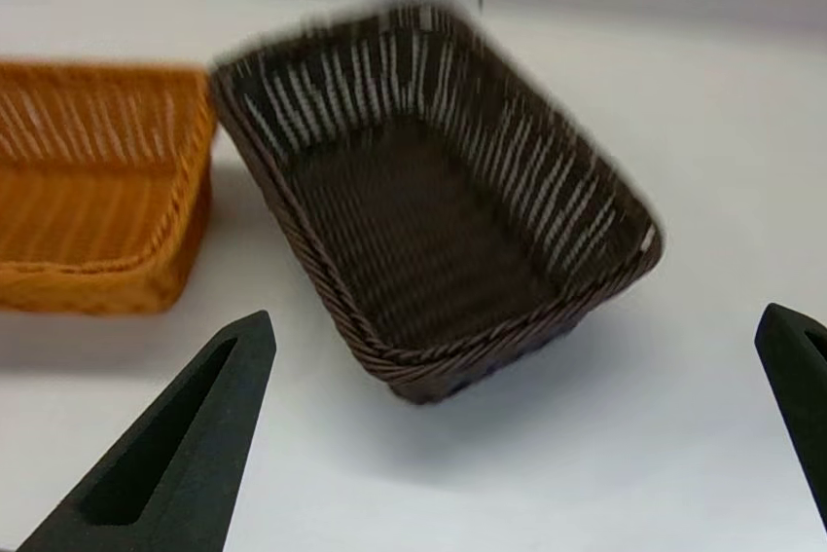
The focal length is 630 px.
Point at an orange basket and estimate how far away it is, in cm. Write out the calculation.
Position in the image: (20, 168)
Opposite edges: (16, 309), (24, 64)
Size in the image = √((24 − 16)² + (309 − 64)²) = 245 px
Real size ≈ 21.3 cm
Distance from the camera = focal length × real size / size in the image = 630 × 21.3 / 245 = 54.8 cm
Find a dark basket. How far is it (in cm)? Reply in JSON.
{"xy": [470, 230], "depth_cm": 55.7}
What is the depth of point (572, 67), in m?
0.668
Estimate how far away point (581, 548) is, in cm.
44.3
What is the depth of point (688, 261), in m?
0.553
